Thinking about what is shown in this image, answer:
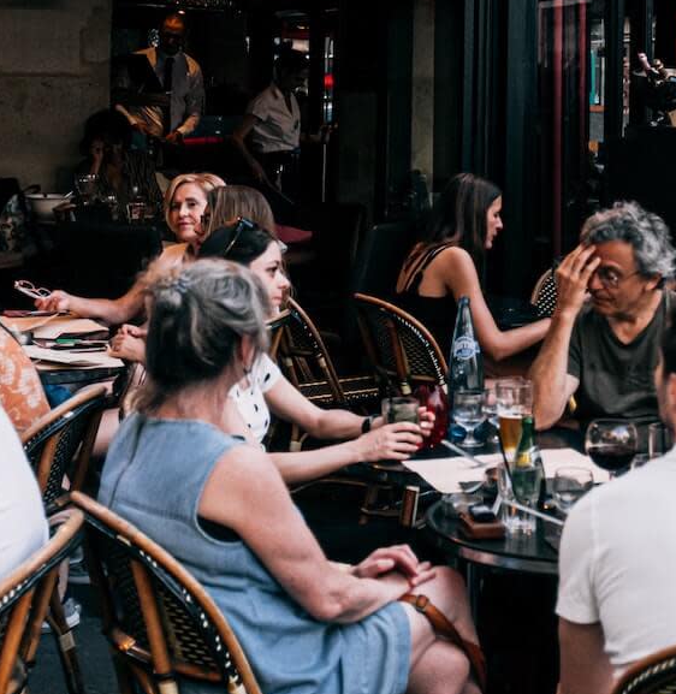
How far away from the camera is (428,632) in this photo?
11.6ft

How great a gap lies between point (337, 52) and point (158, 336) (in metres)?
9.03

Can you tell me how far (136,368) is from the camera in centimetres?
531

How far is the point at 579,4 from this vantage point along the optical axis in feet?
30.9

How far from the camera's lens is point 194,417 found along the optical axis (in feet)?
10.7

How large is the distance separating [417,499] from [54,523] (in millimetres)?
1155

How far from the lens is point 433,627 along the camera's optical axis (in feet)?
11.8

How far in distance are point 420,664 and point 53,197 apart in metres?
6.54

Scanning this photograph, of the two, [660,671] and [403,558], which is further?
[403,558]

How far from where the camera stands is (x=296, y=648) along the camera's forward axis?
323 cm

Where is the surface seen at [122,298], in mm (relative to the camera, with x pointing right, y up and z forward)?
(-931, 208, 6934)

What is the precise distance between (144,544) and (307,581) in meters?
0.39

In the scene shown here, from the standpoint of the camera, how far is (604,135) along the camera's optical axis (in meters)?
9.70

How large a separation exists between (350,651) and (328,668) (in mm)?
73

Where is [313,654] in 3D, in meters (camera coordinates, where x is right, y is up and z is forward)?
(-0.05, -0.62, 3.25)

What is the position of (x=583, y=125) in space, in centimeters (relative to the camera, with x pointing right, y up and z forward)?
(148, 134, 961)

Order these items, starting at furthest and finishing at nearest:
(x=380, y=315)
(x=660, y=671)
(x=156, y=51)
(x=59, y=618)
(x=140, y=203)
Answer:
(x=156, y=51)
(x=140, y=203)
(x=380, y=315)
(x=59, y=618)
(x=660, y=671)

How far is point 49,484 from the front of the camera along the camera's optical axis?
4.03 m

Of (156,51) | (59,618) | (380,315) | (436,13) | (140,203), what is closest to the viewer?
(59,618)

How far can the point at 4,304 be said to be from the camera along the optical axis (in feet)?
32.0

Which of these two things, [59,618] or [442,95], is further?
[442,95]

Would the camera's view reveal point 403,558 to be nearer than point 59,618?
Yes

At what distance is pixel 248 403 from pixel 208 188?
2.11 meters
